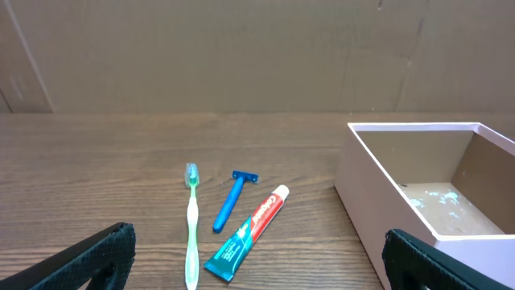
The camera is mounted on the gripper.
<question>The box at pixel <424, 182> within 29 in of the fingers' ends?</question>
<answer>yep</answer>
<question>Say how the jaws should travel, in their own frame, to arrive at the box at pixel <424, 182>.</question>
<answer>right 10.0 in, then down 5.9 in, then forward 10.2 in</answer>
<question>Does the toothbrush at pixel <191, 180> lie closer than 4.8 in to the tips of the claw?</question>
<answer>nope</answer>
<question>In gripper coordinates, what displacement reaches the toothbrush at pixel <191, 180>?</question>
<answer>left 3.7 in, then down 5.3 in, then forward 9.5 in</answer>
